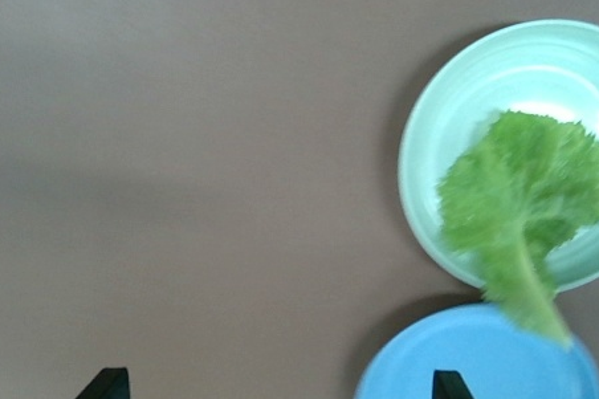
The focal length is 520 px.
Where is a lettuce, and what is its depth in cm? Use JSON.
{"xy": [537, 182], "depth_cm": 37.0}
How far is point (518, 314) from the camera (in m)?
0.375
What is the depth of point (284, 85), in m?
0.383
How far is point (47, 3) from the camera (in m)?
0.373
